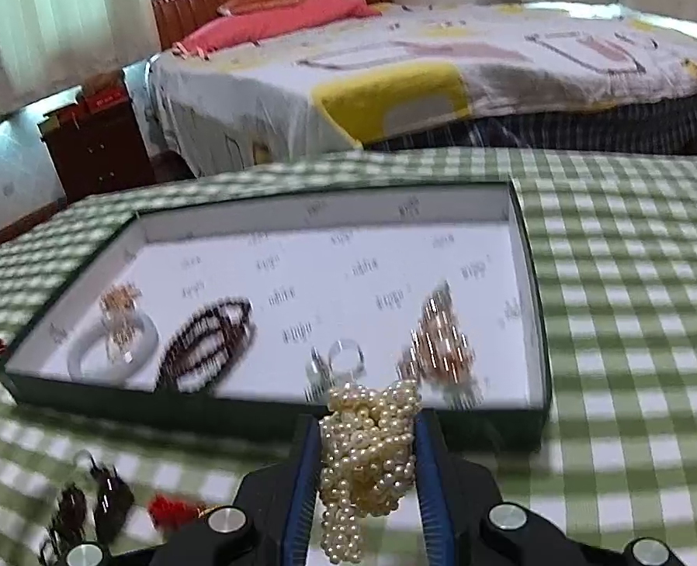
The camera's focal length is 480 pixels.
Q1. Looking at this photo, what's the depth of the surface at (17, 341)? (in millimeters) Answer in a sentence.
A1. It's about 275 millimeters away.

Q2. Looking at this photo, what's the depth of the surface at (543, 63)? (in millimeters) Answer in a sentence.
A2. It's about 713 millimeters away.

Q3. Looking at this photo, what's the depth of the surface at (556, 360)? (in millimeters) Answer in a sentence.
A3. It's about 228 millimeters away.

